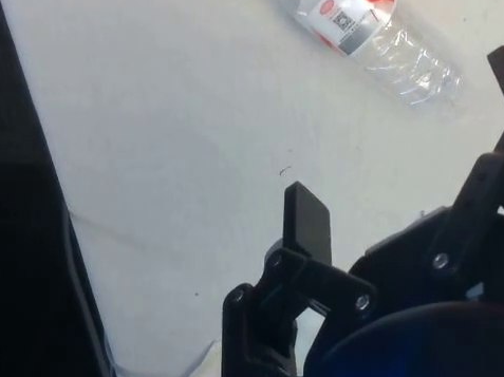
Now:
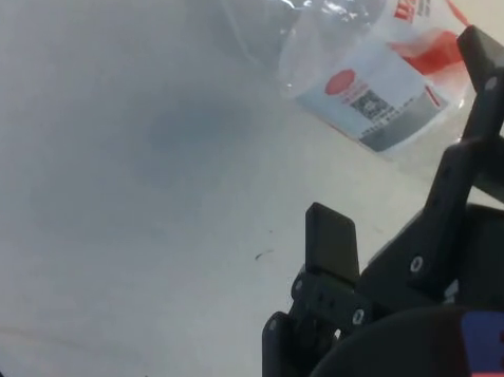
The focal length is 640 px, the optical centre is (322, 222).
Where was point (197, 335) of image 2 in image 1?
[235, 249]
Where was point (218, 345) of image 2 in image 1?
[249, 260]
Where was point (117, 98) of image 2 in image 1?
[204, 45]
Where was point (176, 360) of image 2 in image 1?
[219, 275]
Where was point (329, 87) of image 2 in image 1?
[321, 9]
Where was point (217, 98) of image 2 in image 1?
[261, 46]
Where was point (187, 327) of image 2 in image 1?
[229, 240]
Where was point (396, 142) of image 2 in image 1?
[358, 45]
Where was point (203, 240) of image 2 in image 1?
[245, 157]
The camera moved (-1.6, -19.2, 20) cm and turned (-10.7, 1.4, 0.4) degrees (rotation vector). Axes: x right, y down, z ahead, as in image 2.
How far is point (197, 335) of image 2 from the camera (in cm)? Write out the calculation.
In image 1: (235, 249)
Lens distortion: small
Corrected for the turn = (235, 249) rotated by (10.7, -1.4, -0.4) degrees = (218, 129)
Shift in y = 129 - 335 = -206 px
Pixels from centre = 129 - 222 = -93 px
Depth = (focal length · move down - pixels from centre · move ahead) / shift = (640 · (-19.2) - (-93) · 20) / (-206) = (-12288 - (-1860)) / (-206) = -10428 / (-206) = 50.6 cm
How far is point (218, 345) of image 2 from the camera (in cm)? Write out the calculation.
In image 1: (249, 260)
Lens distortion: small
Corrected for the turn = (249, 260) rotated by (10.7, -1.4, -0.4) degrees = (232, 140)
Shift in y = 140 - 345 = -205 px
Pixels from centre = 140 - 222 = -82 px
Depth = (focal length · move down - pixels from centre · move ahead) / shift = (640 · (-19.2) - (-82) · 20) / (-205) = (-12288 - (-1640)) / (-205) = -10648 / (-205) = 51.9 cm
